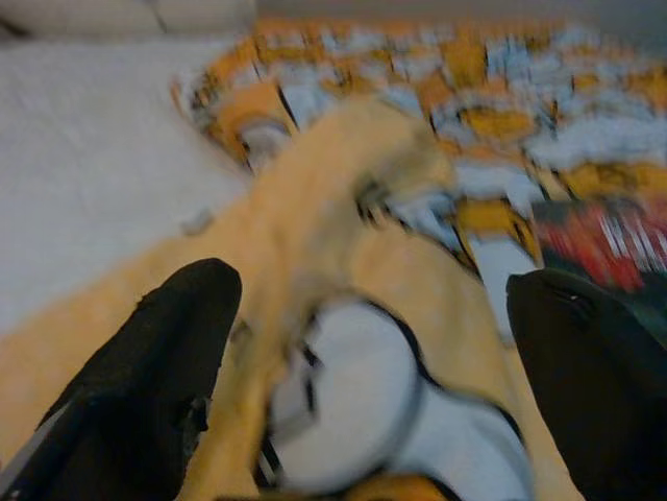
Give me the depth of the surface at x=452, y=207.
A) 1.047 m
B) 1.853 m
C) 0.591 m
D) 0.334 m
D) 0.334 m
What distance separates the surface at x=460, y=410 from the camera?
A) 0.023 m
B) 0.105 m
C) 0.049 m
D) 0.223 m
D) 0.223 m
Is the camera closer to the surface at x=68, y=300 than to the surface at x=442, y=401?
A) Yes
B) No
B) No
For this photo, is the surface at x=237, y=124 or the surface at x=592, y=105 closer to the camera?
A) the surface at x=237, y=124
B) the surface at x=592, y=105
A) the surface at x=237, y=124
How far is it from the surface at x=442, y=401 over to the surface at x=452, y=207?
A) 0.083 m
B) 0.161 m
B) 0.161 m
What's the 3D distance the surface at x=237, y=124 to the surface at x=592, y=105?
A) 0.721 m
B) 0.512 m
B) 0.512 m
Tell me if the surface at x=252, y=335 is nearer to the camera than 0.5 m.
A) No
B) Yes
B) Yes
